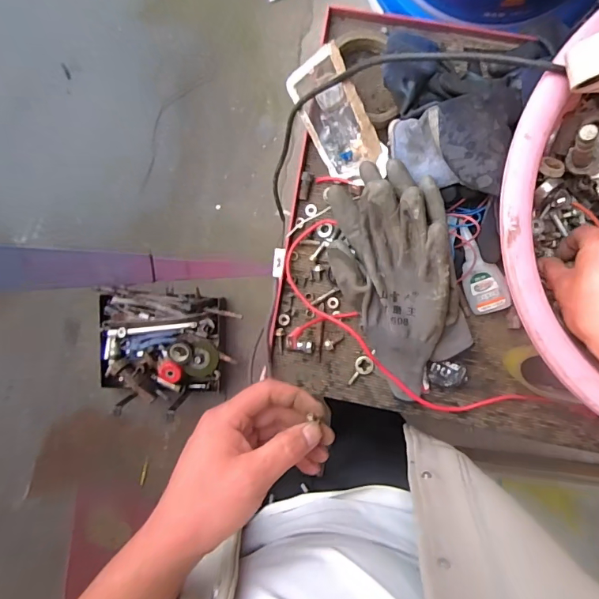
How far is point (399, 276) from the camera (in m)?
0.388
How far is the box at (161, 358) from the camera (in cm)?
122.7
